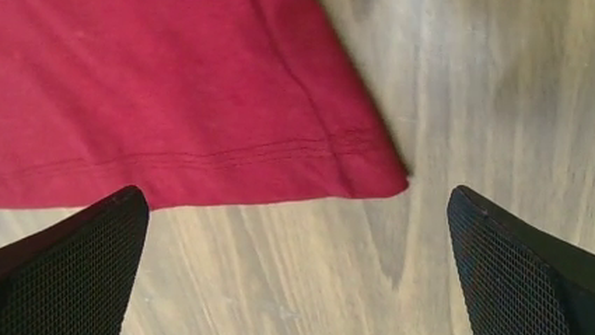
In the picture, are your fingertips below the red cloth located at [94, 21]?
yes

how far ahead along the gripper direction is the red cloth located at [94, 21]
0.081 m

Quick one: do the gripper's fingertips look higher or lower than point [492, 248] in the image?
higher

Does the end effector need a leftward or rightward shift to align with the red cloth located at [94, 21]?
left

